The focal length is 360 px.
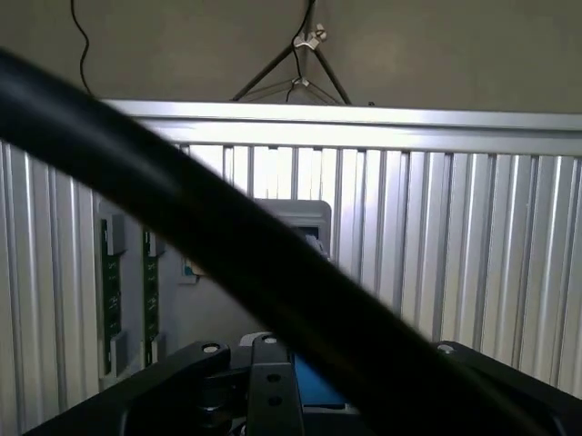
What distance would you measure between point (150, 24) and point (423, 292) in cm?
120.4

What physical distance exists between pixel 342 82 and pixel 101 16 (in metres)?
0.799

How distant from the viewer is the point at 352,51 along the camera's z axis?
116.4cm

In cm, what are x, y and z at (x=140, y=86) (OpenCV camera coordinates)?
(-48.3, -43.5, 114.3)

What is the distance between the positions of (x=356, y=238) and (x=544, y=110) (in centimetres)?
123.4

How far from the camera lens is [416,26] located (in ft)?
3.825

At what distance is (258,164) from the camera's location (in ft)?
1.061

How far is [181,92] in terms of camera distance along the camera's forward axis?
3.757ft

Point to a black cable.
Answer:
(183, 228)

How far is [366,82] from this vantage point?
117.2 cm

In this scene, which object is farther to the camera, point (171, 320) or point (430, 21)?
point (430, 21)

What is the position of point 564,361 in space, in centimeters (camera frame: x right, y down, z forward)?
(26.7, 13.6, 34.5)

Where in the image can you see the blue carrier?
[314,382]

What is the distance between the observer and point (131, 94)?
3.757 feet

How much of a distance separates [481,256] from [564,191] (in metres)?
0.099

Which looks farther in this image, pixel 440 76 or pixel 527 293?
pixel 440 76

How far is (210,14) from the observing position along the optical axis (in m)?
1.135

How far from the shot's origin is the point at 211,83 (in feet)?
3.754
